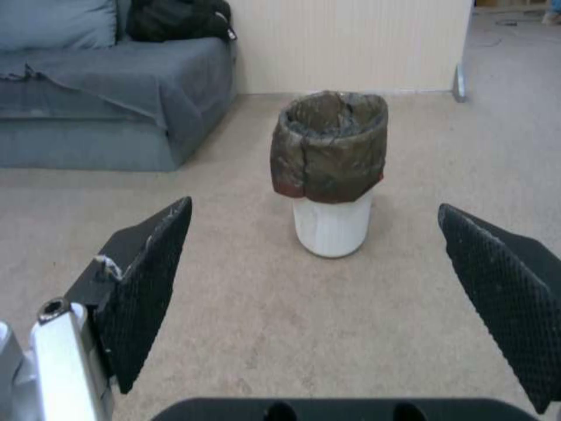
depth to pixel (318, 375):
505 mm.
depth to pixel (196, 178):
1060 mm.
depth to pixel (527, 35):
2209 mm.
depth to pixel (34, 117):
1105 mm.
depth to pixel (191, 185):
1027 mm.
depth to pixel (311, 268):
689 mm.
